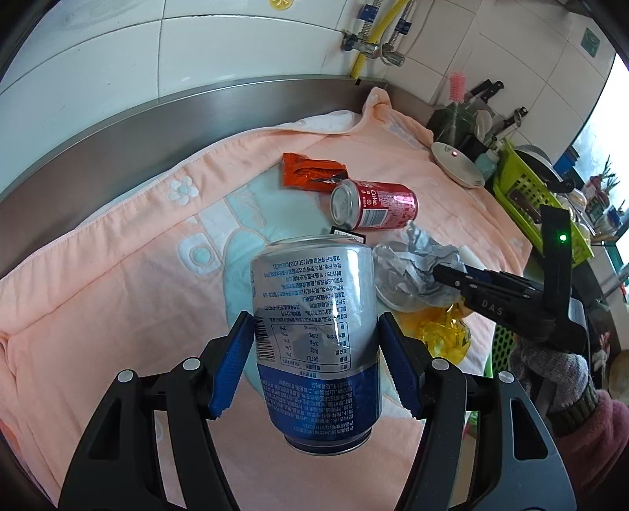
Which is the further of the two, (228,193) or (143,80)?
(228,193)

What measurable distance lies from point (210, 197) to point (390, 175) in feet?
1.053

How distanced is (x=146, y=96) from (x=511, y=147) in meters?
0.756

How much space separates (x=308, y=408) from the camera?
0.090m

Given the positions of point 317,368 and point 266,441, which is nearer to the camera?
point 317,368

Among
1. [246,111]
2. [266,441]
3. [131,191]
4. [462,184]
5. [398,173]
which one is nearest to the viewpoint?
[266,441]

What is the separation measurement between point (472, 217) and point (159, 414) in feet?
1.984

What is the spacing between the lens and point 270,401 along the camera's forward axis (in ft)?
0.334

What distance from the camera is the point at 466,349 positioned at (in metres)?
0.201

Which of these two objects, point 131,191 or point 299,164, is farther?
point 299,164

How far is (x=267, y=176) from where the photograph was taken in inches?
13.09

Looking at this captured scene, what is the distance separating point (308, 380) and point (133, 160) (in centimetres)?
29.7

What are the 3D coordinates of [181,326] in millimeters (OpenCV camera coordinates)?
(-123, 65, 190)

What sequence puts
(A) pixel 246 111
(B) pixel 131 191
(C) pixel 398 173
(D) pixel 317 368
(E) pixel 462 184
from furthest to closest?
1. (E) pixel 462 184
2. (C) pixel 398 173
3. (A) pixel 246 111
4. (B) pixel 131 191
5. (D) pixel 317 368

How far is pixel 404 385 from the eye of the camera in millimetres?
76

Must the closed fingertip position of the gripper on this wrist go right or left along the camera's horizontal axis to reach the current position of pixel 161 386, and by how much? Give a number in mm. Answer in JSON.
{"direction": "left", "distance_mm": 56}

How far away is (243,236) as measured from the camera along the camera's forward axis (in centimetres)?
26.6

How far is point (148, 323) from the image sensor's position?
0.179 m

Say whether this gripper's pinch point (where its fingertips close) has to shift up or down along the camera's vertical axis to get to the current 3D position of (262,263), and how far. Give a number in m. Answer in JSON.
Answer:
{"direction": "up", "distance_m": 0.031}

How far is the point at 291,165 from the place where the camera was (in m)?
0.325

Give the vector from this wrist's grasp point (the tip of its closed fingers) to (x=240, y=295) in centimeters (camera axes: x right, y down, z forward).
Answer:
(-7.4, 0.5, 9.5)

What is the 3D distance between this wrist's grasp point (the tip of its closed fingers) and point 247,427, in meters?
0.126

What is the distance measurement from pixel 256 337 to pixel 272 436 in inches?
4.88

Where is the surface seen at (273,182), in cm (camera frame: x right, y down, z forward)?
(-6.1, -10.0, 32.8)

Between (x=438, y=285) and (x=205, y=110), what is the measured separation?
35.2 cm

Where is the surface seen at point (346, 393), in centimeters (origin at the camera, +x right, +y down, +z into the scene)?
(1.3, 5.9, 9.0)

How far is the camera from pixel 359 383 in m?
0.092
